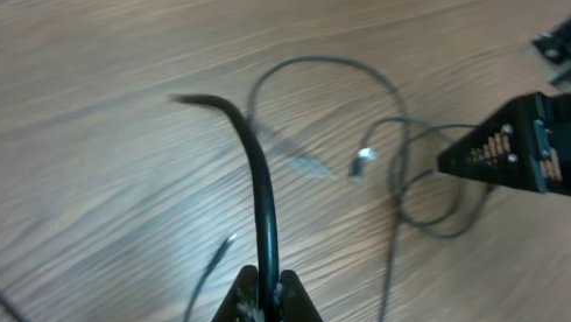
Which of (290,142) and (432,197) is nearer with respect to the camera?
(290,142)

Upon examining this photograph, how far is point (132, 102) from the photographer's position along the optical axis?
1.274ft

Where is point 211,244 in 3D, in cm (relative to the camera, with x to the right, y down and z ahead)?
(-7.3, 8.1, 36.9)

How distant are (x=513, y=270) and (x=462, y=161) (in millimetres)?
244

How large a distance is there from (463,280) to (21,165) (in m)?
0.477

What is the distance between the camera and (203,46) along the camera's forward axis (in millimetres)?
432

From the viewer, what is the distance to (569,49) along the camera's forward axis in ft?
0.948

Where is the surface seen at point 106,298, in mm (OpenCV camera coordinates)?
(-158, 120, 329)

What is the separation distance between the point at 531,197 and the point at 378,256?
24.9cm

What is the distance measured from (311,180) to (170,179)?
0.151 metres

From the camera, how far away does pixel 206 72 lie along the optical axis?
0.423 m

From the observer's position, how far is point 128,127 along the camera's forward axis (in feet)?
1.245

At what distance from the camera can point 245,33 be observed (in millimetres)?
454

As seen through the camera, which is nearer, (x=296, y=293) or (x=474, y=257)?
(x=296, y=293)

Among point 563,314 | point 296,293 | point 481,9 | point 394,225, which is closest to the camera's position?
point 296,293

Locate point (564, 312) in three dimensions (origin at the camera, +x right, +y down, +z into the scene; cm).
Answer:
(33.8, 18.3, 46.8)

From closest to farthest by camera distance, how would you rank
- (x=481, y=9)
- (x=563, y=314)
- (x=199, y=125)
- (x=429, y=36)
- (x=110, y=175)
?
(x=110, y=175) < (x=199, y=125) < (x=563, y=314) < (x=429, y=36) < (x=481, y=9)

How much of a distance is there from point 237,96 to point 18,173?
22.6 cm

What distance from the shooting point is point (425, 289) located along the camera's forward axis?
16.64 inches

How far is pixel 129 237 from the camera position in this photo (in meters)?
0.349

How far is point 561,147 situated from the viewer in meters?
0.263

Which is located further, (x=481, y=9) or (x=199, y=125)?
(x=481, y=9)

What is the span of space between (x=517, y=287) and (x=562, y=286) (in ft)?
0.225
